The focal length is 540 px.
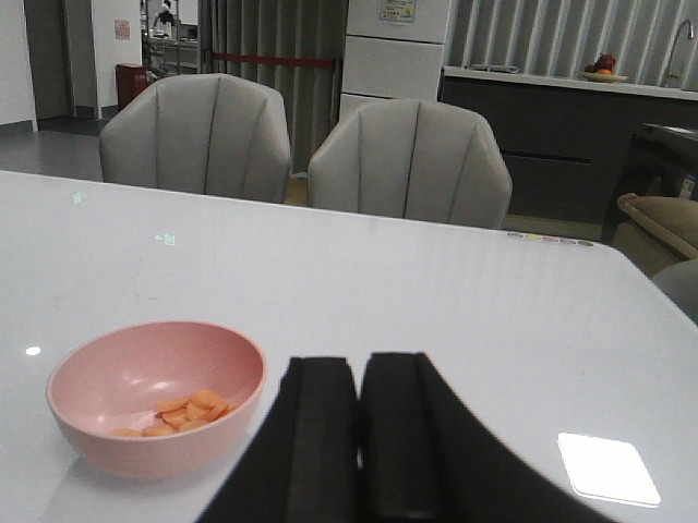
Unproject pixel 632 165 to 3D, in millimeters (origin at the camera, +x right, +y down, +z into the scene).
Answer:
(1068, -312, 2024)

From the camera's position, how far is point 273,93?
55.86 inches

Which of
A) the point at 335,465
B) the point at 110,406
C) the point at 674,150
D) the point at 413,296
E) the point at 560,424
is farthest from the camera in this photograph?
the point at 674,150

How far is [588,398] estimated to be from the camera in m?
0.471

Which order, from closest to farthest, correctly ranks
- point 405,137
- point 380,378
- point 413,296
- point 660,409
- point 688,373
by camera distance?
point 380,378, point 660,409, point 688,373, point 413,296, point 405,137

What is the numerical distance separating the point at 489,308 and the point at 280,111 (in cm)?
92.5

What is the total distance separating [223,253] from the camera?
0.706 m

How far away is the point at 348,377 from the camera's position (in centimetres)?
11.1

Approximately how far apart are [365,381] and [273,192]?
1.227 meters

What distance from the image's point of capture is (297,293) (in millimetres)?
613

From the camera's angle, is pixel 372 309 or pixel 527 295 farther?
pixel 527 295

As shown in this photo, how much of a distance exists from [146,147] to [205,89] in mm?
215

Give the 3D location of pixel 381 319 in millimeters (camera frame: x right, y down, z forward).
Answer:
(37, 76, 571)

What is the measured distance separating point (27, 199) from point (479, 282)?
2.257 ft

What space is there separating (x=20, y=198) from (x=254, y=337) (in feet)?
1.805

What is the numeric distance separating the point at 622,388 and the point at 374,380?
0.463 meters

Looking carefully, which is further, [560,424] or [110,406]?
[560,424]

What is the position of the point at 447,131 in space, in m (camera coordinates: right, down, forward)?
(0.247, -0.286, 1.311)

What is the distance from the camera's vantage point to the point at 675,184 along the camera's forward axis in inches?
67.73

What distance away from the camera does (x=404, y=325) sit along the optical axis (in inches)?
22.27

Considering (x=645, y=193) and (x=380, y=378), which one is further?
(x=645, y=193)

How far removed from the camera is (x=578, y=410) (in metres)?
0.453

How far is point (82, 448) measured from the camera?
1.009 feet
